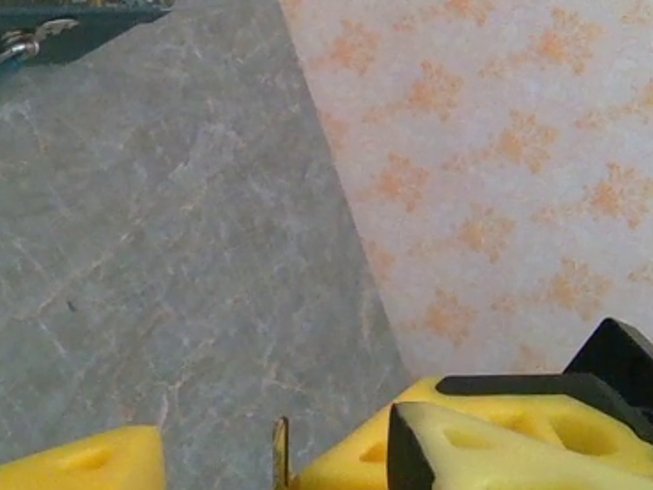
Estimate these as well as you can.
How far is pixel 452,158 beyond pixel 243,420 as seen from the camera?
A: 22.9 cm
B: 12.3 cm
A
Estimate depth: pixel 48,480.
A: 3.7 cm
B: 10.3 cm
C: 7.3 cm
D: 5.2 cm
C
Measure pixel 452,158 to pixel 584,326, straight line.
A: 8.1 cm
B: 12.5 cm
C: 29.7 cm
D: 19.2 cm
D
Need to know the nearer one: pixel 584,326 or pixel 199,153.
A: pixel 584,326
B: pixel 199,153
B
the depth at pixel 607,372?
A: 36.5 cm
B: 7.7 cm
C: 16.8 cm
C
